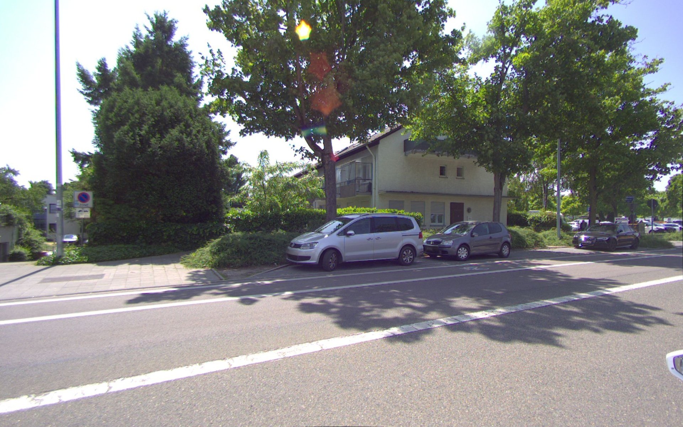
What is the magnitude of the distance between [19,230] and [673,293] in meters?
44.8

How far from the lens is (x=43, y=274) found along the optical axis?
349 inches

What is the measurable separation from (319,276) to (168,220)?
26.9 feet

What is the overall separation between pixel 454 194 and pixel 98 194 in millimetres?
22793

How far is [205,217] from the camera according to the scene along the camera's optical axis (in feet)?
51.0

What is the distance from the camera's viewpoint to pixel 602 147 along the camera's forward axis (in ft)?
70.5

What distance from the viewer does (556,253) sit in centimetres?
1562

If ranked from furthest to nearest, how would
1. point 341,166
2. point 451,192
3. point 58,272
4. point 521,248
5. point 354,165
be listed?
point 341,166 → point 354,165 → point 451,192 → point 521,248 → point 58,272

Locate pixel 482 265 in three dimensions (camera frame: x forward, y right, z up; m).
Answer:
(11.16, 4.42, -1.52)

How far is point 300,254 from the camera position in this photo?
1035 cm

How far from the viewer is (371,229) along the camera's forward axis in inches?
445

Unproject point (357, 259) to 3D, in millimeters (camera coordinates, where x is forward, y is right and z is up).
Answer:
(12344, 463, -1479)

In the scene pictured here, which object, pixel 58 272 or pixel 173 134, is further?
pixel 173 134

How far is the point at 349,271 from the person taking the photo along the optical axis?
10016mm

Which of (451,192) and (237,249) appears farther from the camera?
(451,192)

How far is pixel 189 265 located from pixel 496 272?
8755mm

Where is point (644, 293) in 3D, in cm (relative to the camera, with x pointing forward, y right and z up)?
(683, 585, -145)

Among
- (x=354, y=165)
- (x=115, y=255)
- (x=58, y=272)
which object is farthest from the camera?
(x=354, y=165)

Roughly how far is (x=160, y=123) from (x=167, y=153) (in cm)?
150

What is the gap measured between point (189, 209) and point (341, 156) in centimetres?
1827

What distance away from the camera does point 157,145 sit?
13352mm

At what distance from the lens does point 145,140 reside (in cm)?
1306

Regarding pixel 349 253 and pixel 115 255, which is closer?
pixel 349 253
